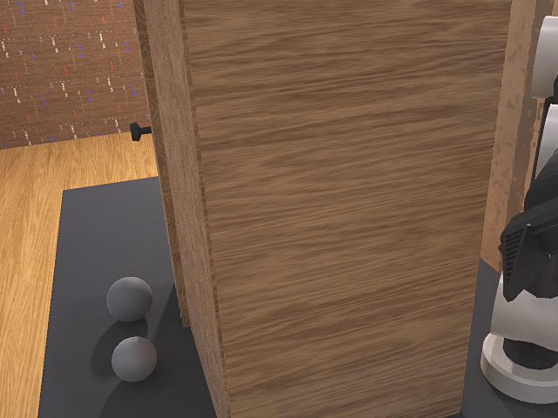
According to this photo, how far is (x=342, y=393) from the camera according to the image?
59.0 centimetres

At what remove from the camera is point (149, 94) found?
2.242 ft

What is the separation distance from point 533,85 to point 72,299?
0.74 metres

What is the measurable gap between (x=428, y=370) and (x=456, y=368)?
38mm

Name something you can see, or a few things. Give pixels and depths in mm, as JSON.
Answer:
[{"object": "ball", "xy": [134, 359], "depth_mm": 715}]

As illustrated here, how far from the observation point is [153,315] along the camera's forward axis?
0.87 meters

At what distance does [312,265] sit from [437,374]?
0.23 meters

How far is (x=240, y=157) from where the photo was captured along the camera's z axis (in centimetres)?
44.6

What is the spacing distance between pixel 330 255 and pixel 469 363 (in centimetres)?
34.6

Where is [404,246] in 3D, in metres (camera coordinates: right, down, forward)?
(0.120, 0.035, 0.535)

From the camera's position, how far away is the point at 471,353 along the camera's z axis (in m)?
0.76

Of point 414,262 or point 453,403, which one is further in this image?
point 453,403

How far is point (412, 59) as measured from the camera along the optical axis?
457 mm

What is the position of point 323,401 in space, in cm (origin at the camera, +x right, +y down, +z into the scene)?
(4.6, 20.0, 58.6)

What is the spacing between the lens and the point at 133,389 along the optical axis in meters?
0.73

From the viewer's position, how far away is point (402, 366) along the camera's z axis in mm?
602

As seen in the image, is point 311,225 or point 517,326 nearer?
point 311,225
